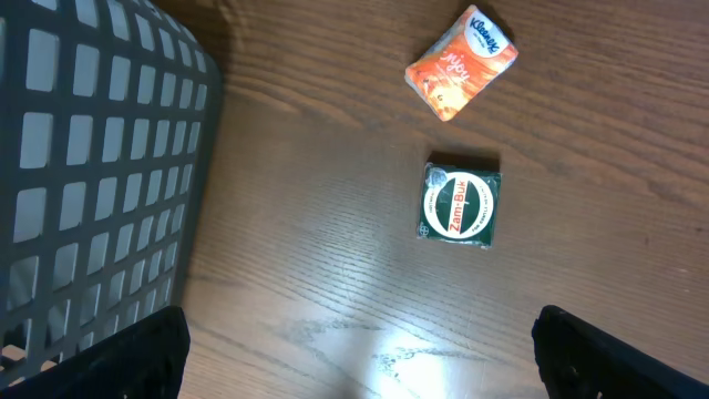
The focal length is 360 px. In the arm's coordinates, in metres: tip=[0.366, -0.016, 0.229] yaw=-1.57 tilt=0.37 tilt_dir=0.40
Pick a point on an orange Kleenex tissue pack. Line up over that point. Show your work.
Orange Kleenex tissue pack: at (471, 54)
Going straight down, the gripper lands at: (395, 205)
Offset right in the picture ≈ 0.056 m
Offset up in the picture ≈ 0.122 m
Picture right, in the arm's axes = (cos(yaw), sin(yaw)) = (cos(-1.57), sin(-1.57)) = (0.001, -1.000)
Picture up, in the arm's axes = (-sin(yaw), cos(yaw)) = (1.000, 0.001)
Move = offset right * picture right + offset up * picture up = 0.056 * (0.001, -1.000) + 0.122 * (1.000, 0.001) = (0.122, -0.056) m
Goal = tip + move = (0.366, -0.016) + (0.122, -0.056) = (0.488, -0.072) m
Length of the move = sqrt(0.122^2 + (-0.056)^2) = 0.134 m
Already lined up (within 0.02 m)? 0.134 >= 0.02, so no
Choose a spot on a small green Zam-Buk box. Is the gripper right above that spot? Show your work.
Small green Zam-Buk box: at (461, 192)
Going straight down, the gripper lands at: (395, 205)
Offset right in the picture ≈ 0.054 m
Offset up in the picture ≈ 0.016 m
Picture right, in the arm's axes = (cos(yaw), sin(yaw)) = (cos(-1.57), sin(-1.57)) = (0.001, -1.000)
Picture up, in the arm's axes = (-sin(yaw), cos(yaw)) = (1.000, 0.001)
Move = offset right * picture right + offset up * picture up = 0.054 * (0.001, -1.000) + 0.016 * (1.000, 0.001) = (0.016, -0.054) m
Goal = tip + move = (0.366, -0.016) + (0.016, -0.054) = (0.382, -0.070) m
Length of the move = sqrt(0.016^2 + (-0.054)^2) = 0.056 m
Lined up (within 0.02 m)? 0.056 >= 0.02, so no
